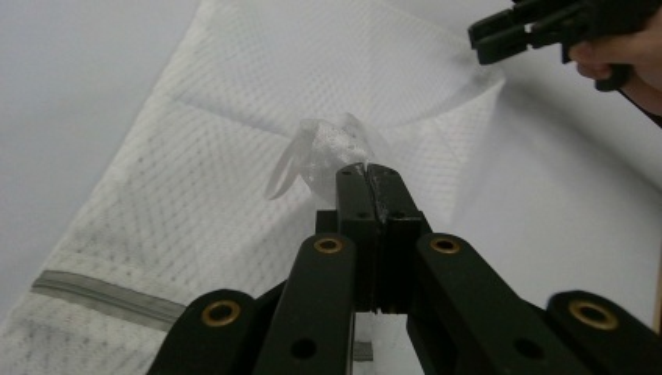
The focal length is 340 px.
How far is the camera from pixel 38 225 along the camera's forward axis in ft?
0.51

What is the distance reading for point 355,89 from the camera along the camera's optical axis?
0.27 m

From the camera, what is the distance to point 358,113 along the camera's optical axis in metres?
0.26

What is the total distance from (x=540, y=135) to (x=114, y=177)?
0.36 meters

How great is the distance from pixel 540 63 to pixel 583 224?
0.681 feet

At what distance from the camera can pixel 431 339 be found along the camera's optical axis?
72 mm

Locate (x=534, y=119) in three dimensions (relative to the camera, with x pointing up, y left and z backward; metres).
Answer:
(0.069, -0.206, -0.341)

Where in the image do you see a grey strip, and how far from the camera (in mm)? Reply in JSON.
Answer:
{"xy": [100, 294], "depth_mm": 150}

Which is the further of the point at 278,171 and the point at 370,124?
the point at 370,124

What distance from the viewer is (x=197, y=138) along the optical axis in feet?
0.66

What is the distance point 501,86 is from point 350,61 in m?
0.17

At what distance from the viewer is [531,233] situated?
266 mm

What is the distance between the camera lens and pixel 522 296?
0.769 feet

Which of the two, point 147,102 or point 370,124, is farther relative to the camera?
point 370,124

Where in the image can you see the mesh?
(225, 166)

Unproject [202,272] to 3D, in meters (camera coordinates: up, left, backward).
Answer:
(-0.042, 0.064, -0.169)

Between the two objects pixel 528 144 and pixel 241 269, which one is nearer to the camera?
pixel 241 269

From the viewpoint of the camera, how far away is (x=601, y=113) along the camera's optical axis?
393 millimetres

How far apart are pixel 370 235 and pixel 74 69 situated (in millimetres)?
209
